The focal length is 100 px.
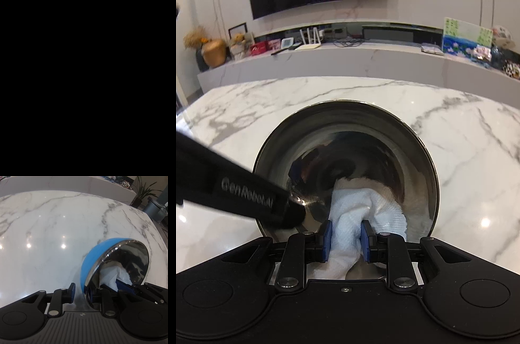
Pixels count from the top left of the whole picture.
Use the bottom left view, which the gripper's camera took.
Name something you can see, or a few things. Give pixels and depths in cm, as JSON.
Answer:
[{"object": "white marble table", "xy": [41, 234], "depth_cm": 21.8}, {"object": "bin", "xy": [154, 209], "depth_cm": 117.9}]

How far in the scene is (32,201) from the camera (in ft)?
0.89

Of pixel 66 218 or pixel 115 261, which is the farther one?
pixel 66 218

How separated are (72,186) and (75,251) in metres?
1.25

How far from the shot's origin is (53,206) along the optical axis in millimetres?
277

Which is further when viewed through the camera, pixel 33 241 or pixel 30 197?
pixel 30 197

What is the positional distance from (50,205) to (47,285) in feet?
0.87

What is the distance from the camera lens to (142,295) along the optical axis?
134mm

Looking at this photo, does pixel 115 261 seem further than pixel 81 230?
No

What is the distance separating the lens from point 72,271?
0.20 m

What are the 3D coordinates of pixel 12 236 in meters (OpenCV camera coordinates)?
(-0.183, -0.062, 0.194)

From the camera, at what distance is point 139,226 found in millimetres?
367

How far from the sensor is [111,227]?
0.30 m

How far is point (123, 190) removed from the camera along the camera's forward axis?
3.559 feet

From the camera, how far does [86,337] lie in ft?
0.13

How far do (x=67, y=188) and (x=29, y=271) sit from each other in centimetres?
130.1

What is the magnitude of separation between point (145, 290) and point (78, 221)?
0.802 feet

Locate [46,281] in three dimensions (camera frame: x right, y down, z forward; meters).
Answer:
(-0.072, 0.042, 0.174)
